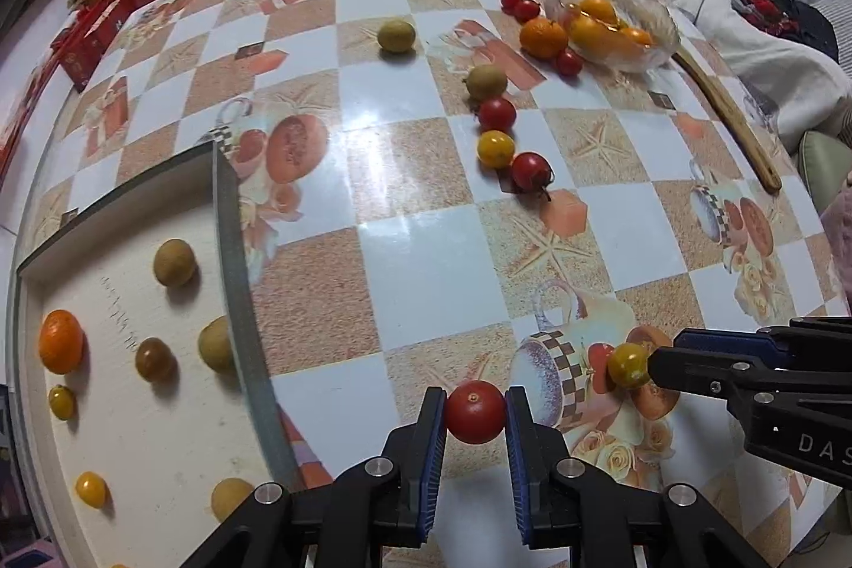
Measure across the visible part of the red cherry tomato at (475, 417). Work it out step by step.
Actual size: about 2.0 cm
Edge pixels: (475, 380), (475, 444)
Apparent size = 444 - 380 = 64 px
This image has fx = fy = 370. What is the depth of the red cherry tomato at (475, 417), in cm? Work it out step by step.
Distance from the camera = focal length * actual size / apparent size = 370 * 2.0 / 64 = 11.6 cm
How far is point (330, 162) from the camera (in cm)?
18.3
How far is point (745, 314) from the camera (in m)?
0.21
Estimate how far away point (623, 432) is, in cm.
17.3
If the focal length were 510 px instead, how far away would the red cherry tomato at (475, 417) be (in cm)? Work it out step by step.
Distance from the camera = focal length * actual size / apparent size = 510 * 2.0 / 64 = 15.9 cm
